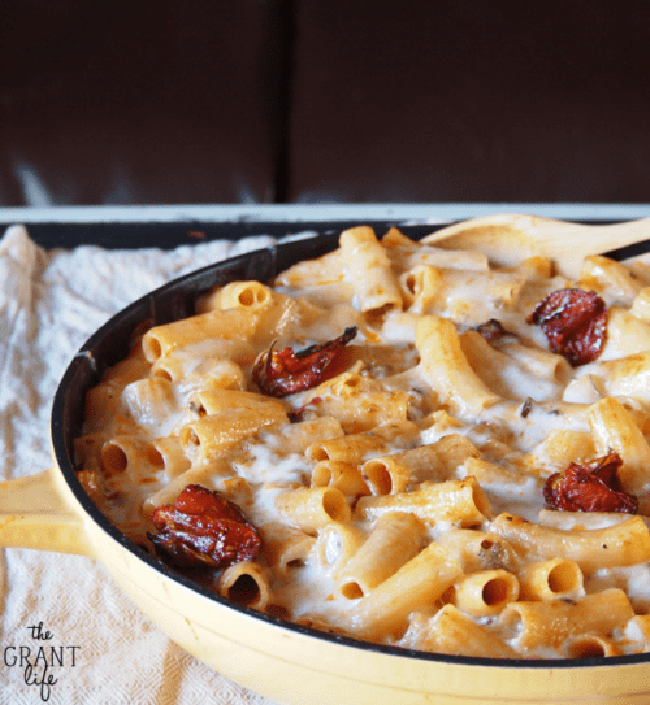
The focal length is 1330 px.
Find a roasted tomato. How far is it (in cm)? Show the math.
Position in the image: (203, 530)
Opposite edges: (152, 518), (260, 542)
Apparent span = sqrt((260 - 152)**2 + (542 - 518)**2) = 111 px
Real span ~ 3.8 cm
Distance = focal length * real span / apparent span = 1330 * 3.8 / 111 = 45.5 cm
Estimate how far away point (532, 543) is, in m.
0.449
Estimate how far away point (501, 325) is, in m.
0.580
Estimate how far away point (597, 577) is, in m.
0.448
